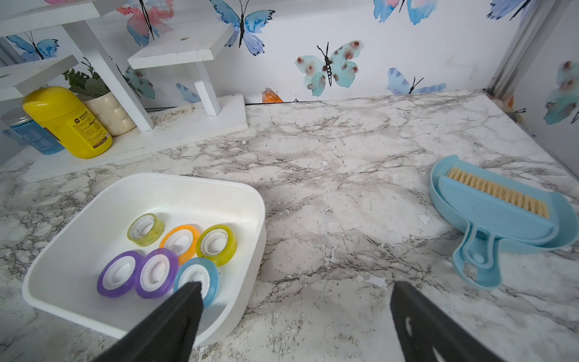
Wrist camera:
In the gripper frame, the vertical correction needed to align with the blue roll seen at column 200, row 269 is 107 mm down.
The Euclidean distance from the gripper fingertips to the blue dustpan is 290 mm.
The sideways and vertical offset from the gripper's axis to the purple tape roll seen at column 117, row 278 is 230 mm to the left and 139 mm down.
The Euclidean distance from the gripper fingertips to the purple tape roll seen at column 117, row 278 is 295 mm.
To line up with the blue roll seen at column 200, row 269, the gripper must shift left.
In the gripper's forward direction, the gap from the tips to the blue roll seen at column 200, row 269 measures 106 mm.
